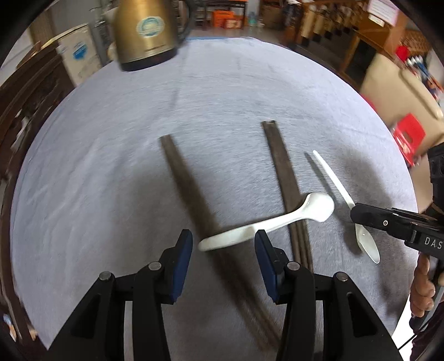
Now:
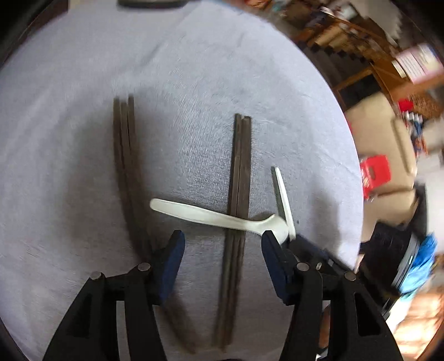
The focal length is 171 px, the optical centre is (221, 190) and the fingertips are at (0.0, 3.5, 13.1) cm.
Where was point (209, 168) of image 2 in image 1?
[256, 169]
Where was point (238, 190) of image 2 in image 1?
[286, 180]
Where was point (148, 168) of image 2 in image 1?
[206, 183]
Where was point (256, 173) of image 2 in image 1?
[297, 163]
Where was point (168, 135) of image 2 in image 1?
[214, 155]
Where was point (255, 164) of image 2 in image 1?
[292, 156]
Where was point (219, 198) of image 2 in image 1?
[272, 192]
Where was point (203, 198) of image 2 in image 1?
[259, 194]
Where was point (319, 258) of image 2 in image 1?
[383, 215]
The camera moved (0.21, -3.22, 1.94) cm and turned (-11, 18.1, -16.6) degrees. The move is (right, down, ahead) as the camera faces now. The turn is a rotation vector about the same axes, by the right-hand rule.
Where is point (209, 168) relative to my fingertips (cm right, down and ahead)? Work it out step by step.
Same point in image 1: (256, 169)
Lens distortion: small
With the camera's turn undone = (256, 169) rotated by (11, -18.1, 16.6) degrees = (212, 139)
Shift in y = 139 - 168 = -29 px
Pixels from centre = 139 - 190 = -51 px
Depth = (focal length * move down - pixels from centre * move ahead) / shift = (171 * (-3.22) - (-51) * 1.94) / (-29) = (-550.62 - (-98.94)) / (-29) = -451.68 / (-29) = 15.6 cm
Right of the camera = (x - centre x) * depth / focal length = (209 - 221) * 15.6 / 171 = -1.1 cm
Down from the camera = (y - centre y) * depth / focal length = (168 - 190) * 15.6 / 171 = -2.0 cm
From the fingertips = (right, down, depth) - fingertips = (-1.1, -2.0, 15.6) - (0.0, 3.5, 13.1) = (-1.1, -5.5, 2.5) cm
Between the fingers? no
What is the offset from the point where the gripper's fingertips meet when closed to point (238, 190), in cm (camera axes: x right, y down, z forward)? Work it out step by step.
Same point in image 1: (286, 180)
Lens distortion: small
With the camera's turn undone = (286, 180) rotated by (11, -18.1, 16.6) degrees = (235, 159)
Shift in y = 159 - 190 = -31 px
Pixels from centre = 159 - 190 = -31 px
Depth = (focal length * move down - pixels from centre * move ahead) / shift = (171 * (-3.22) - (-31) * 1.94) / (-31) = (-550.62 - (-60.14)) / (-31) = -490.48 / (-31) = 15.8 cm
Right of the camera = (x - centre x) * depth / focal length = (238 - 221) * 15.8 / 171 = 1.6 cm
Down from the camera = (y - centre y) * depth / focal length = (190 - 190) * 15.8 / 171 = 0.0 cm
From the fingertips = (right, down, depth) - fingertips = (1.6, 0.0, 15.8) - (0.0, 3.5, 13.1) = (1.6, -3.5, 2.7) cm
Between the fingers? no
